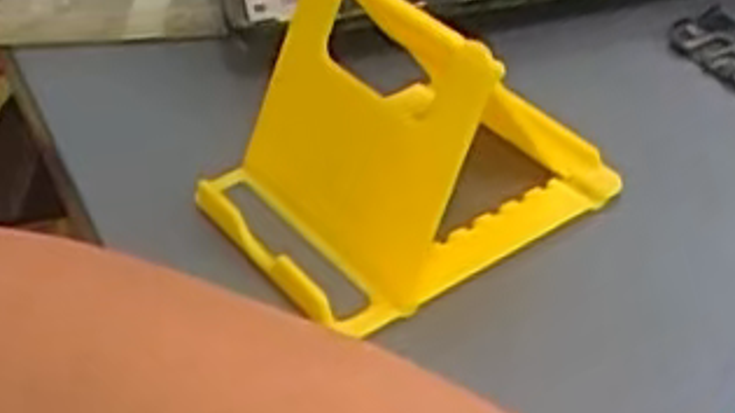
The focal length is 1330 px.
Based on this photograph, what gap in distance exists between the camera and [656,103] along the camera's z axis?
33.8 cm

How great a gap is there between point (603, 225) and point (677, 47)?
75mm

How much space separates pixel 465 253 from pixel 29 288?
11.8 cm

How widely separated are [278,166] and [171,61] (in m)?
0.107

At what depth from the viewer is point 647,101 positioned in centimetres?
33.8

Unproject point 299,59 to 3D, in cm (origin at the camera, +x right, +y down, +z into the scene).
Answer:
(-1.6, -3.4, 30.9)

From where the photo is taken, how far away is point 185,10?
39.0 centimetres

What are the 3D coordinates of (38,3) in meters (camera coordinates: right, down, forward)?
(-0.103, -0.064, 0.420)

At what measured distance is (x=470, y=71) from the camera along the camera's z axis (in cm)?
26.7

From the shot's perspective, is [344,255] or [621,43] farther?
[621,43]

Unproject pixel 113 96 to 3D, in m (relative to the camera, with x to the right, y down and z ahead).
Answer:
(-0.081, -0.035, 0.430)

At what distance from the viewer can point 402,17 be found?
11.61 inches

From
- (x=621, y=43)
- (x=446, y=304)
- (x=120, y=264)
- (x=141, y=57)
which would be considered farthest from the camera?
(x=141, y=57)

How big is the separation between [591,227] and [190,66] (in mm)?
156

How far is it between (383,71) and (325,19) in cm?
7.6

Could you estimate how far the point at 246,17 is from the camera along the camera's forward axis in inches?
14.37

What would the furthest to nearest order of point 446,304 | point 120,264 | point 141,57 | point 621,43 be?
point 141,57 → point 621,43 → point 446,304 → point 120,264

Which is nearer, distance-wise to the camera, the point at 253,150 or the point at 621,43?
the point at 253,150

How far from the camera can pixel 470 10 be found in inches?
14.27

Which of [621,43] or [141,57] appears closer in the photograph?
[621,43]

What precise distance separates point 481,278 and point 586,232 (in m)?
0.028

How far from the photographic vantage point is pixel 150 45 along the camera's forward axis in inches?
16.02

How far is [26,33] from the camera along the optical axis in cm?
40.7
